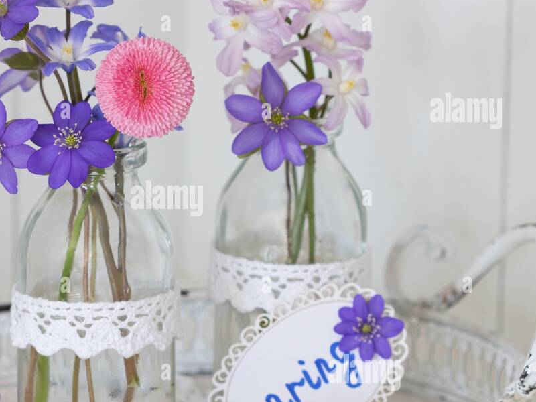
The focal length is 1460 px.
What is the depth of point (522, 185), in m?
0.72
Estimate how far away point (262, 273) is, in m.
0.62
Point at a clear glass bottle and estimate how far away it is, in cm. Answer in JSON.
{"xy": [97, 275], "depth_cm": 56.8}
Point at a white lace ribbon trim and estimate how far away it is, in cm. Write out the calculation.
Position in the image: (94, 324)
Endpoints: (10, 326), (179, 323)
Size in pixels = sqrt((179 - 10)**2 + (326 - 323)**2) = 169 px
Actual size ~ 6.5 cm
Depth = focal length * actual size / size in pixels = 1460 * 6.5 / 169 = 56.2 cm
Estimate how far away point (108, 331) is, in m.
0.56
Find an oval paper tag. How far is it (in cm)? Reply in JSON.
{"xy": [311, 367], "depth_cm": 60.1}
